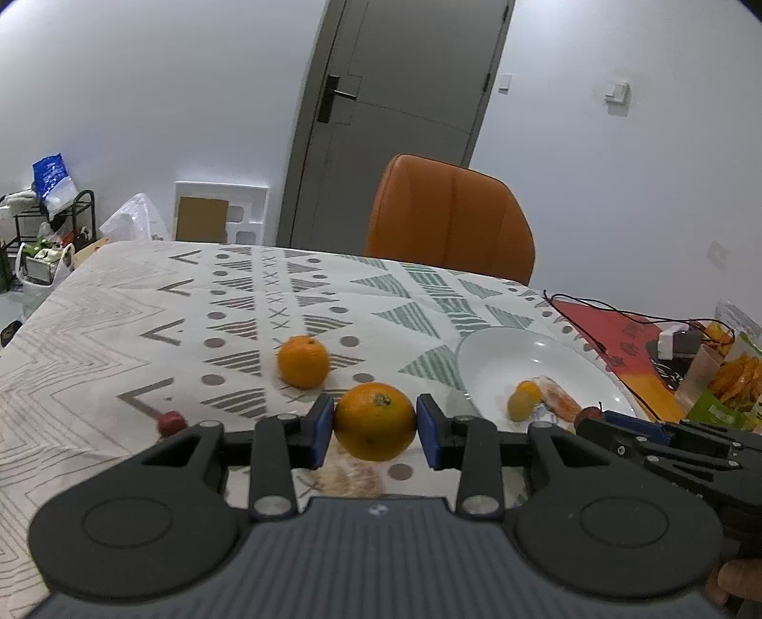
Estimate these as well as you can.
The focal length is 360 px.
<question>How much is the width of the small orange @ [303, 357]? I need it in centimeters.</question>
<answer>The small orange @ [303, 357]: about 4.0 centimeters.</answer>
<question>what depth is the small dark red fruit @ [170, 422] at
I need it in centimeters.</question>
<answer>Somewhere near 19.0 centimeters.</answer>
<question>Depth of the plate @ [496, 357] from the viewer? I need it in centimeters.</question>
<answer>It's 34.7 centimeters away.</answer>
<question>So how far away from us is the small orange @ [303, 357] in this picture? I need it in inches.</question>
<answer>Close to 10.4 inches.</answer>
